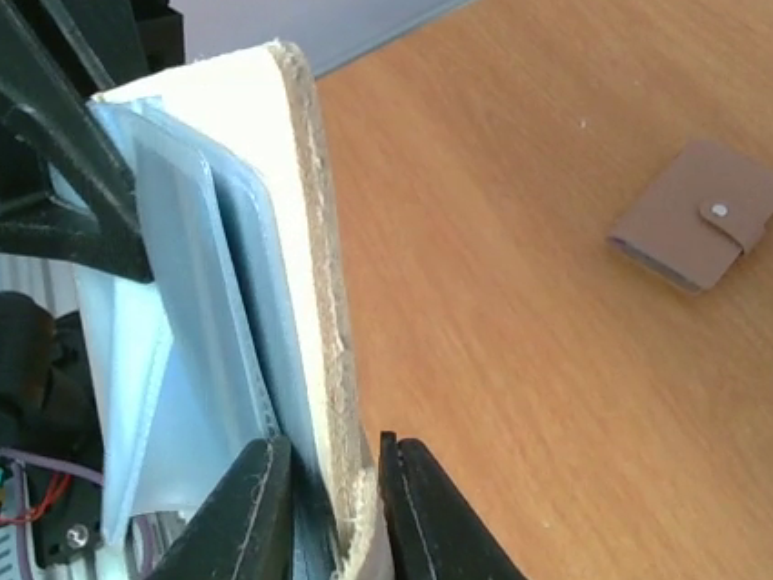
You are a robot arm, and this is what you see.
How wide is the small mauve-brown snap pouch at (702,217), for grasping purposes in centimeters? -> ~7.7 centimeters
